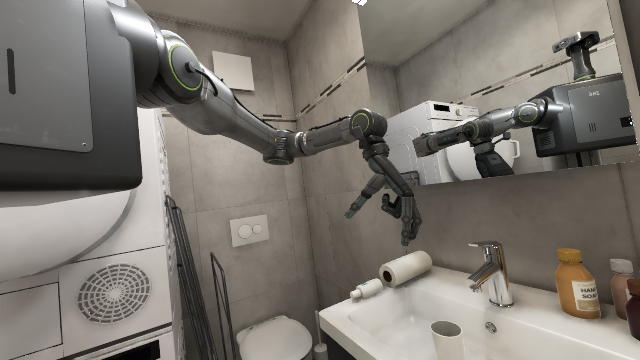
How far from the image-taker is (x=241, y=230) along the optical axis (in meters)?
1.550

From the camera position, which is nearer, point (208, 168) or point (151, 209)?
point (151, 209)

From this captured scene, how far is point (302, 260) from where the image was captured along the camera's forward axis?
1.757 metres

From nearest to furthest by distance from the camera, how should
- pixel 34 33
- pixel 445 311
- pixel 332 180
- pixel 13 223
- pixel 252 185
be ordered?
pixel 34 33 < pixel 13 223 < pixel 445 311 < pixel 332 180 < pixel 252 185

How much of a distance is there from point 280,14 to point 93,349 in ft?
6.165

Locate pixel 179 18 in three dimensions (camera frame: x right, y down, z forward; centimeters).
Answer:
(-90.5, -104.0, 150.7)

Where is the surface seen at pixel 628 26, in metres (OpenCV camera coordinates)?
(0.631, -0.314, 0.479)

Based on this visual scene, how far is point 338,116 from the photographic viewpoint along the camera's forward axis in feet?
4.483

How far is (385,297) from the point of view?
0.719 m

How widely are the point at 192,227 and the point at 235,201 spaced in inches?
11.55

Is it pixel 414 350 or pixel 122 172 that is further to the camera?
pixel 414 350

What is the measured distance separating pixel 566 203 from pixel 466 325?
393 millimetres

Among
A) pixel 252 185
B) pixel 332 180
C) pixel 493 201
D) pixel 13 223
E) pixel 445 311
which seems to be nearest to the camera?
pixel 13 223

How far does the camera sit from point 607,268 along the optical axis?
20.87 inches

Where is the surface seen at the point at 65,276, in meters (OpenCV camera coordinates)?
(-0.679, 0.257, 0.624)

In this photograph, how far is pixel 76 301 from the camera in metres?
0.626

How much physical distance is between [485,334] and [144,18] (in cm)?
88.7

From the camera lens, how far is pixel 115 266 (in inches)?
26.57

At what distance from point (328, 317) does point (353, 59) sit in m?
1.161

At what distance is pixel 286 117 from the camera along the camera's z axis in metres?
1.829

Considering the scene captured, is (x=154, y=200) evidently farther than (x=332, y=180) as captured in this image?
No

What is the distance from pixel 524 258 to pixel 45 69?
0.983 meters

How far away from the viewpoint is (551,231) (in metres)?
0.607
